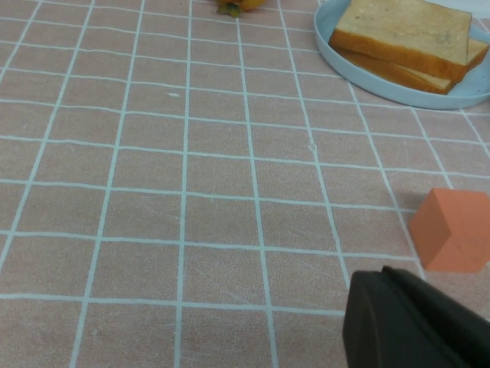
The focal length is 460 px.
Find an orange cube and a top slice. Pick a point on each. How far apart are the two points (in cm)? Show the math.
Orange cube: pixel (458, 231), depth ~ 26.7 cm
Top slice: pixel (410, 32), depth ~ 42.0 cm
Gap in the image plane ~ 17.2 cm
Depth gap = 42.0 - 26.7 = 15.3 cm
Distance = sqrt(gap in the image plane**2 + depth gap**2) = sqrt(17.2**2 + 15.3**2) = 23.0 cm
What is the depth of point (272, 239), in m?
0.29
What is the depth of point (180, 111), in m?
0.38
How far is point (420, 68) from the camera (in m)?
0.41
